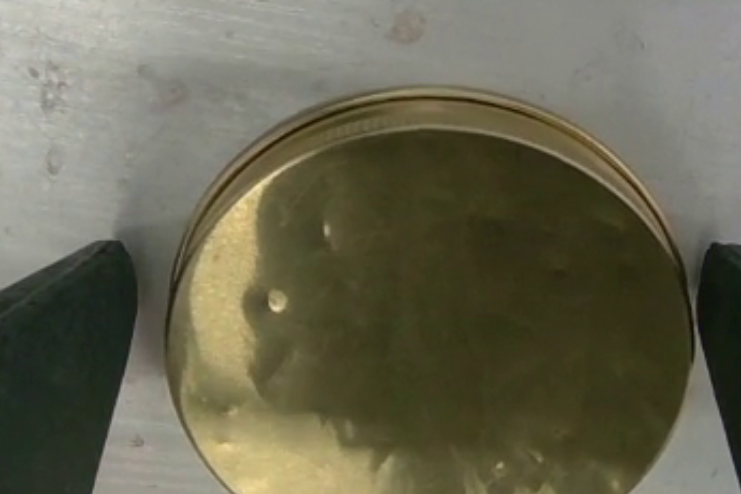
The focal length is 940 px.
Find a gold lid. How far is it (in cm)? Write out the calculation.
Pixel: (432, 361)
Edge pixels: (166, 327), (690, 327)
Size in the image = 690 - 166 = 524 px
Physical size ~ 8.0 cm
Distance = focal length * physical size / size in the image = 940 * 8.0 / 524 = 14.4 cm
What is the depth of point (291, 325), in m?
0.141
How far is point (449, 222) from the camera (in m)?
0.135
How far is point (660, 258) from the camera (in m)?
0.138
